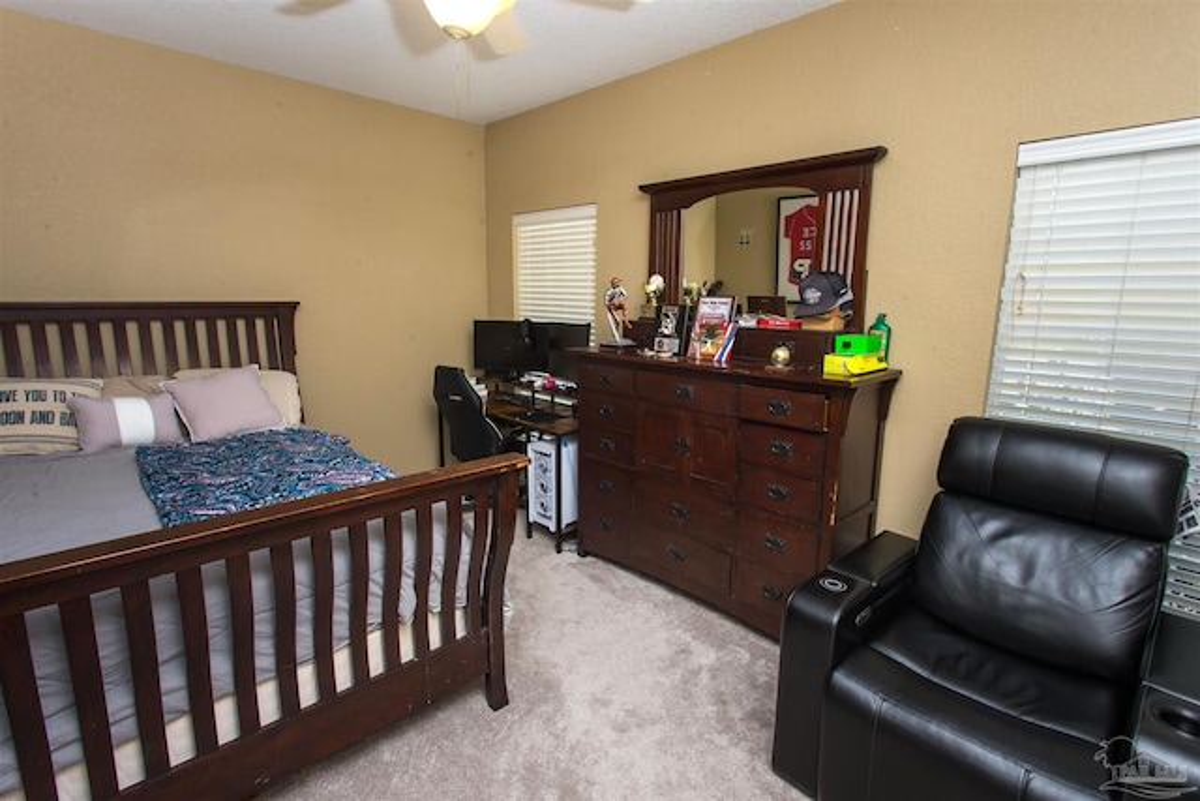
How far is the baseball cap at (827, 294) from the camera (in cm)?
238.3
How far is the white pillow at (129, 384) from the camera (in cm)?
270.9
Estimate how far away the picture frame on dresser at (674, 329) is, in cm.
284.8
